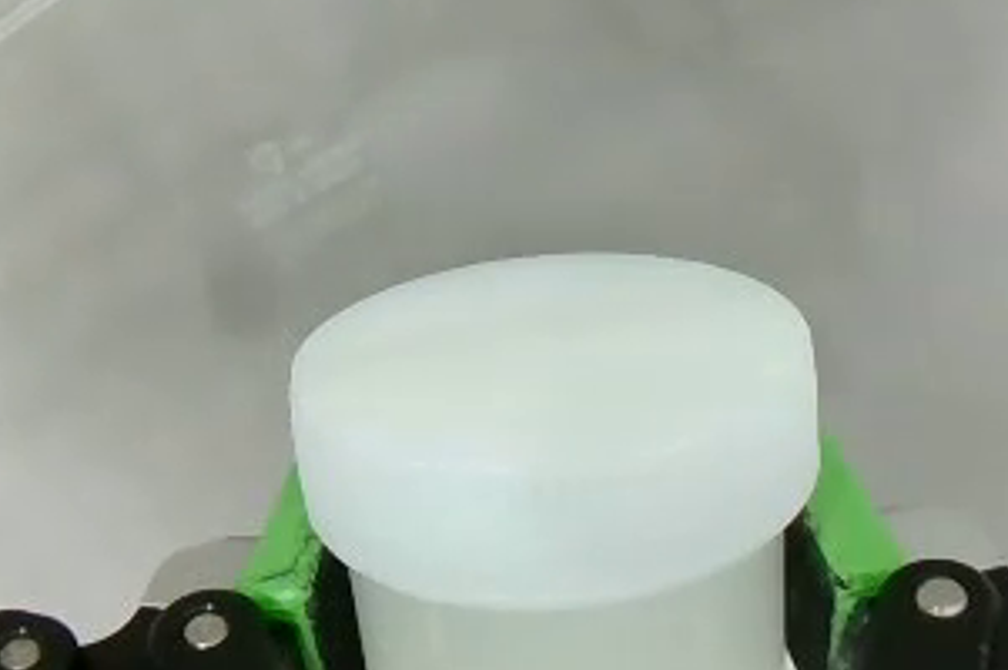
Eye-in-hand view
estimated width of the white cap	5.4cm
viewer distance to the white cap	11.6cm
